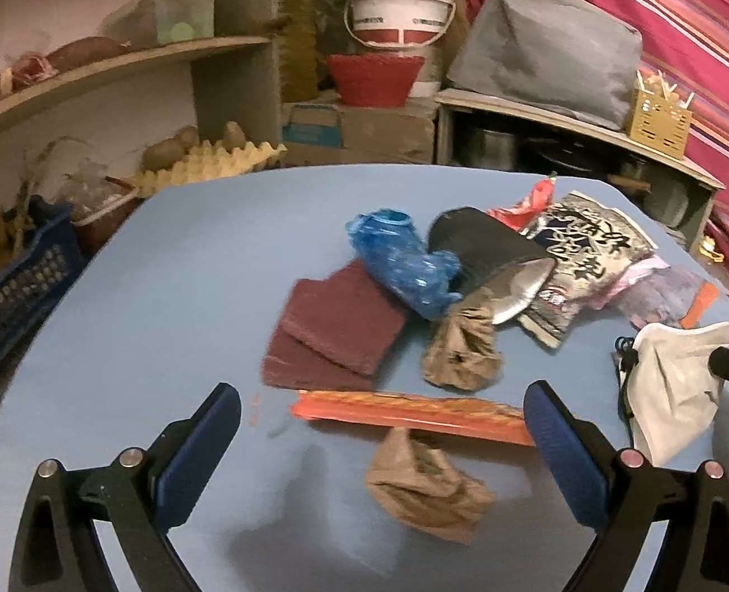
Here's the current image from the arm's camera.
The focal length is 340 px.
### For this photo, is the crumpled brown paper located at (425, 493) or the point at (239, 62) closer to the camera?
a) the crumpled brown paper located at (425, 493) b) the point at (239, 62)
a) the crumpled brown paper located at (425, 493)

### For this photo, is the point at (113, 241) or the point at (216, 446) closer to the camera?
a) the point at (113, 241) b) the point at (216, 446)
b) the point at (216, 446)

### For this photo, is the point at (671, 246) or the point at (572, 195) closer to the camera?
a) the point at (572, 195) b) the point at (671, 246)
a) the point at (572, 195)

### For this photo, is the point at (237, 208) or the point at (165, 260) closer to the camera?
a) the point at (237, 208) b) the point at (165, 260)
b) the point at (165, 260)

